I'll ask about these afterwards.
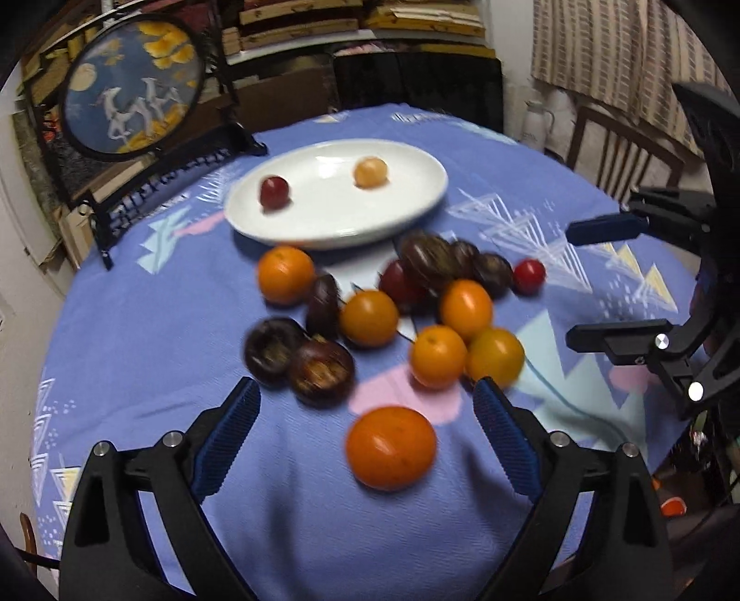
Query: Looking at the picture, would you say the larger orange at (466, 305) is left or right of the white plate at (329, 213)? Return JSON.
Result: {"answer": "right"}
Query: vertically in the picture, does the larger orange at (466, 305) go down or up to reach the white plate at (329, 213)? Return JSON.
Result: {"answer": "up"}
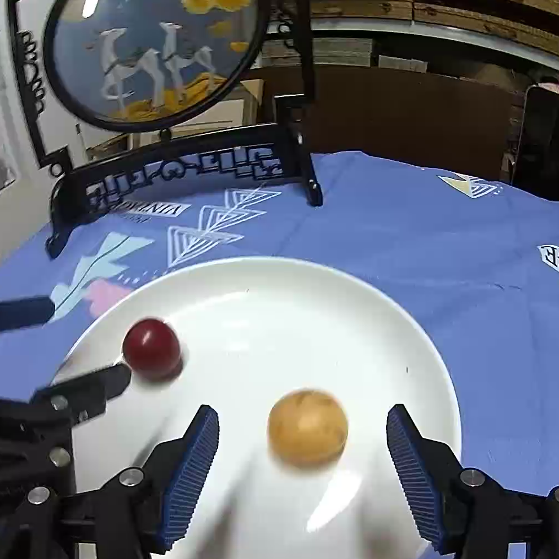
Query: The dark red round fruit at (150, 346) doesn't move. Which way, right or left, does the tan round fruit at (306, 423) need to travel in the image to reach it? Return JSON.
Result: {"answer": "left"}
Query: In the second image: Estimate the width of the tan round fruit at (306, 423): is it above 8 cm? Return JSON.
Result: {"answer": false}
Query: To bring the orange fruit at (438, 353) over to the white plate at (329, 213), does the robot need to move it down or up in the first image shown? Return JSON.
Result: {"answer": "up"}
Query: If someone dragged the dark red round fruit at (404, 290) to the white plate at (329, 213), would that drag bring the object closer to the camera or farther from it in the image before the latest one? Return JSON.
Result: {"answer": "farther"}
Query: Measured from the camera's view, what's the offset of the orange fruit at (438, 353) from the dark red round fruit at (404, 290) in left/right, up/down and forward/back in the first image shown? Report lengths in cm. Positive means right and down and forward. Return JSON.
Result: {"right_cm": 1.3, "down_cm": 3.6, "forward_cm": -3.9}
